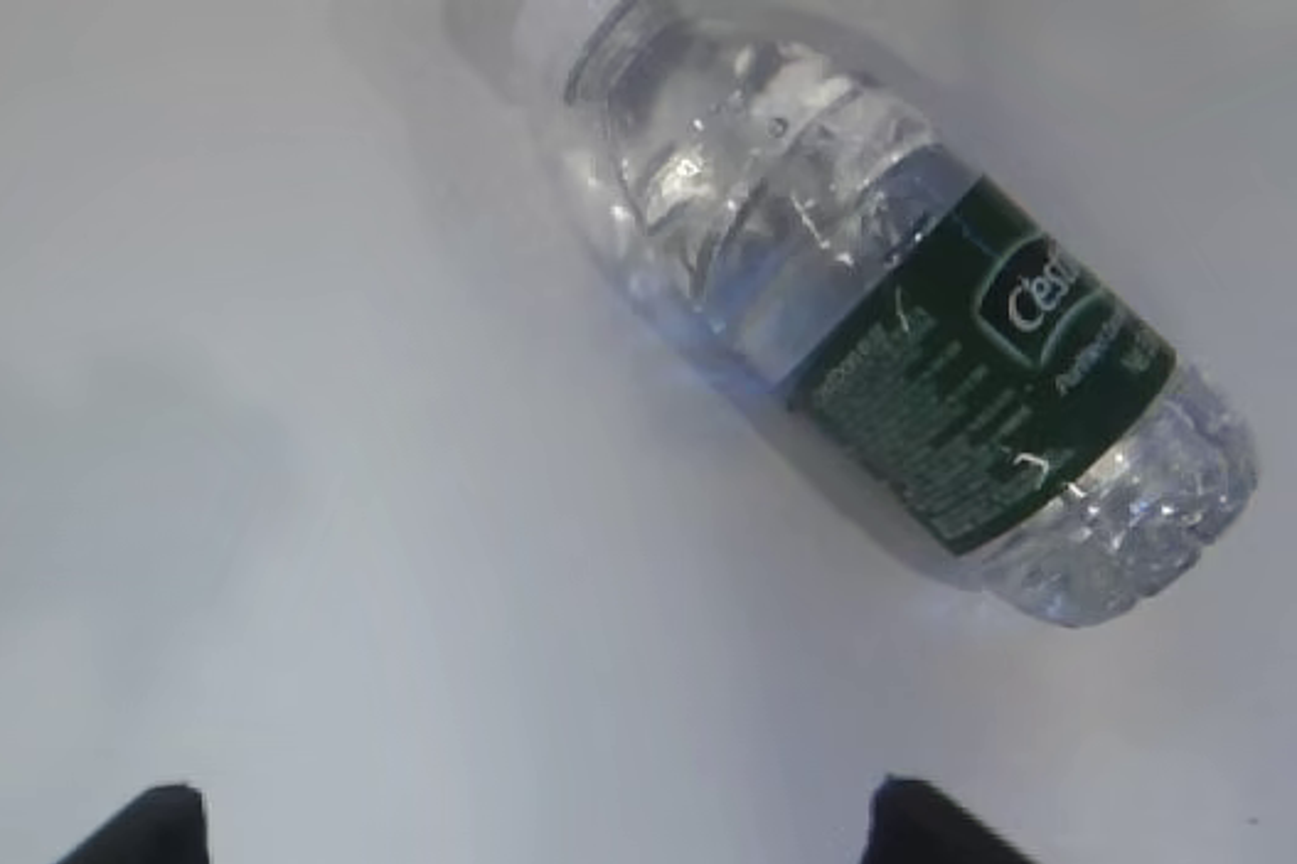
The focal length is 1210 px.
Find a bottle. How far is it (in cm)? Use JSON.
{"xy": [904, 306], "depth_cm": 23.3}
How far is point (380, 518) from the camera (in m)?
0.290
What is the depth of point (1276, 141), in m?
0.286
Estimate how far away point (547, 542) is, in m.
0.289
